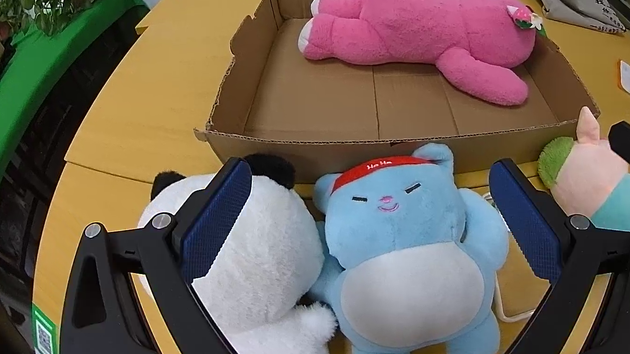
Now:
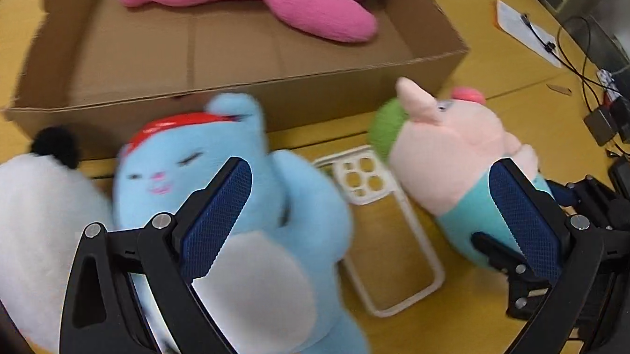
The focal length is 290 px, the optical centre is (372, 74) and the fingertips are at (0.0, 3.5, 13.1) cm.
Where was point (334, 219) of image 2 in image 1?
[501, 239]
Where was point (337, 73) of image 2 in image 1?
[511, 132]
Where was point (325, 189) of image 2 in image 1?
[496, 217]
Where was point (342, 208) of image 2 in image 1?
[506, 232]
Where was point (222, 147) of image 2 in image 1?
[435, 182]
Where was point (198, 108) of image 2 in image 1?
[408, 152]
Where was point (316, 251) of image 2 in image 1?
[486, 260]
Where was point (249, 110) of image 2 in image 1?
[446, 156]
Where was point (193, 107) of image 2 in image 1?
[404, 151]
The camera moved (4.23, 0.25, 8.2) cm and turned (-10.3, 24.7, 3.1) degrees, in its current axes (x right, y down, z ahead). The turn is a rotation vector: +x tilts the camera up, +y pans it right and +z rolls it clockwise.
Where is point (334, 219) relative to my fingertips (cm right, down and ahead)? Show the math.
Same point in image 1: (501, 239)
Lens distortion: too large to triangulate
Depth by eye ≈ 16.5 cm
Right of the camera ≈ -2.4 cm
Down from the camera ≈ 9.1 cm
From the fingertips = (right, down, depth) - fingertips = (-2.4, 9.1, 16.5) - (0.0, 3.5, 13.1) = (-2.4, 5.6, 3.4) cm
Is that point where the fingertips would close? no
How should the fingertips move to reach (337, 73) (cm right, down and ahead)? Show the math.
Same point in image 1: (511, 132)
Lens distortion: too large to triangulate
Depth by eye ≈ 21.7 cm
Right of the camera = (x - centre x) · depth / focal length = (337 - 372) · 21.7 / 290 = -2.6 cm
Down from the camera = (y - centre y) · depth / focal length = (73 - 74) · 21.7 / 290 = -0.1 cm
From the fingertips = (right, down, depth) - fingertips = (-2.6, -0.1, 21.7) - (0.0, 3.5, 13.1) = (-2.6, -3.6, 8.6) cm
Is that point where the fingertips would close? no
